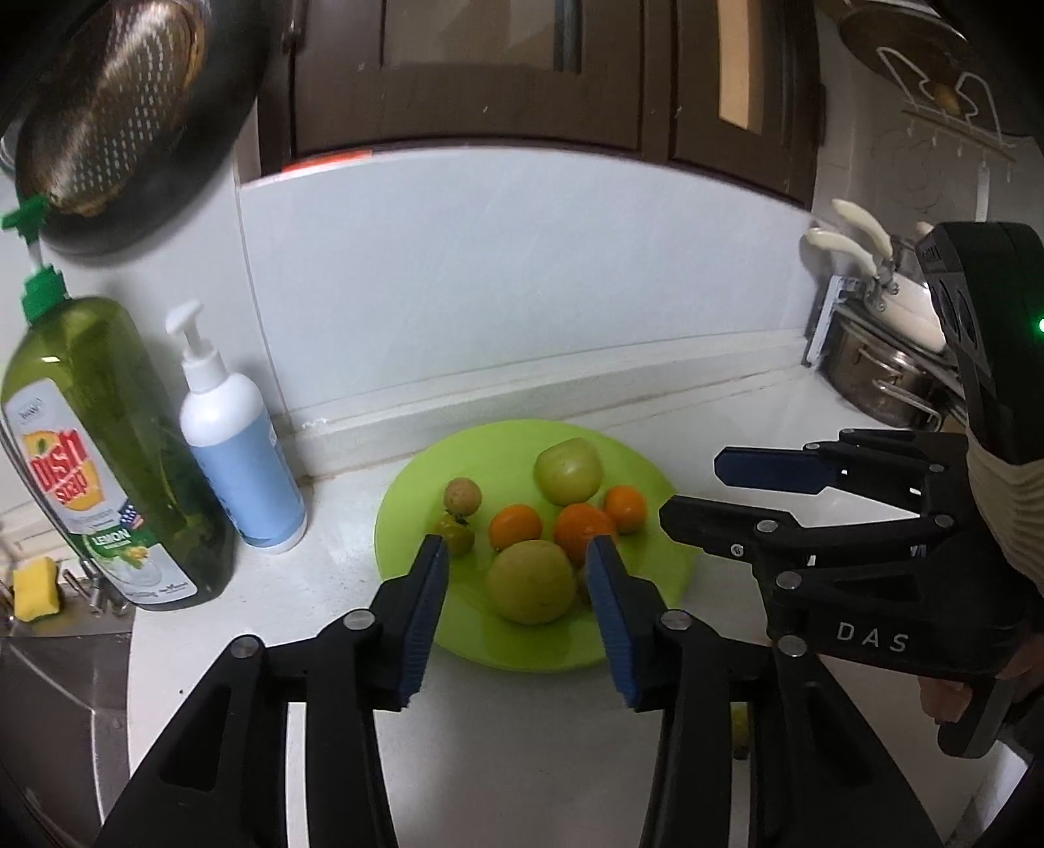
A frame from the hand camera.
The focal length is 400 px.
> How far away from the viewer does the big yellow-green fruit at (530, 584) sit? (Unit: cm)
20 cm
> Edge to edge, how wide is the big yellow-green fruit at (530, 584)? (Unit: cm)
5 cm
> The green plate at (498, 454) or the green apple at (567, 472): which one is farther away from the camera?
the green plate
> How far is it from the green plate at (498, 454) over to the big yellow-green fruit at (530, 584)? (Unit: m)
0.15 m
